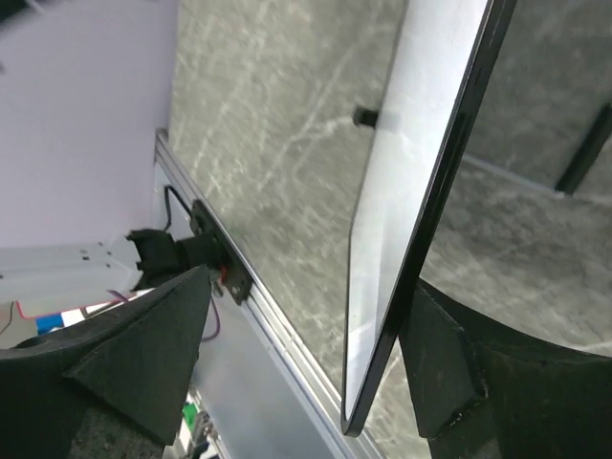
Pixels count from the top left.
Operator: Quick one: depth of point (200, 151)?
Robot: 62.3 centimeters.
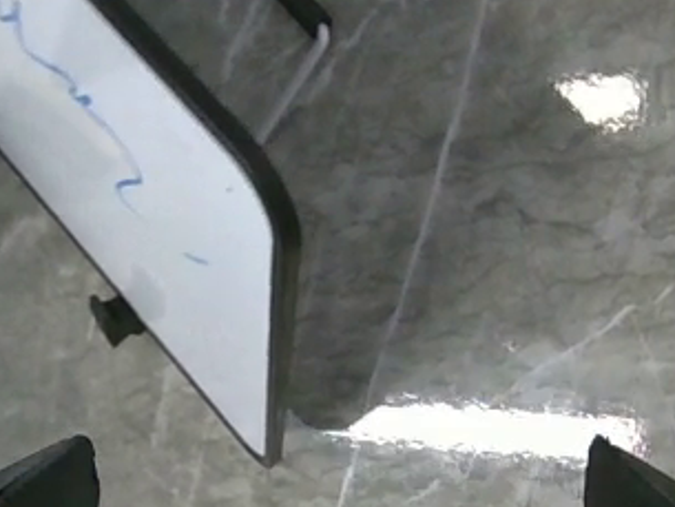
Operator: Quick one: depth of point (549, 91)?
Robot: 30.6 centimeters.
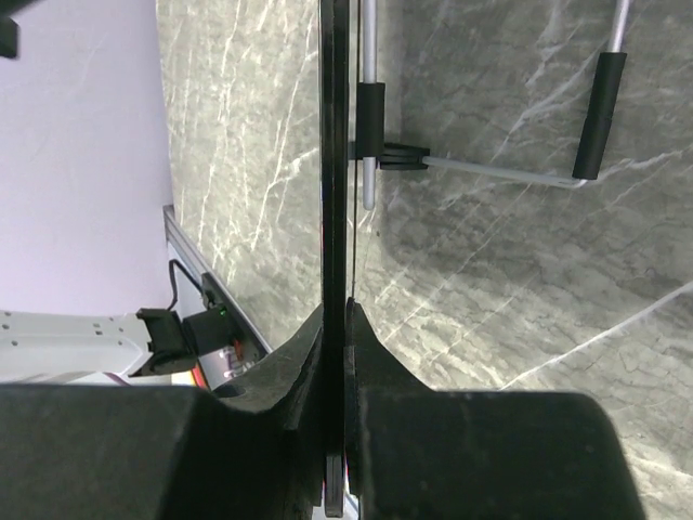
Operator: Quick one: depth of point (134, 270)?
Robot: 83.0 centimeters.
